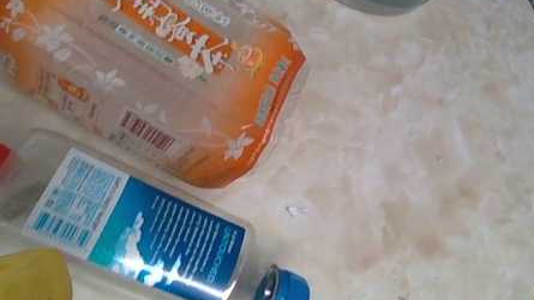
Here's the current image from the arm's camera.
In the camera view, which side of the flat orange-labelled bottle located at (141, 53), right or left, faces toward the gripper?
Right

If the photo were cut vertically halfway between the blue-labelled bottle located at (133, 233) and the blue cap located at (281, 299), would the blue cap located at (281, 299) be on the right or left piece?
Right

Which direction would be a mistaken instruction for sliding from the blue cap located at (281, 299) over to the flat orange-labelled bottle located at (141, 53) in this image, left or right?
Right

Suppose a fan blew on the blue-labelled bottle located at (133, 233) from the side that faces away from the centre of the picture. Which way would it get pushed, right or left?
Right

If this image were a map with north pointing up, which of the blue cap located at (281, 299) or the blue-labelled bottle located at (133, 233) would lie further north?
The blue-labelled bottle

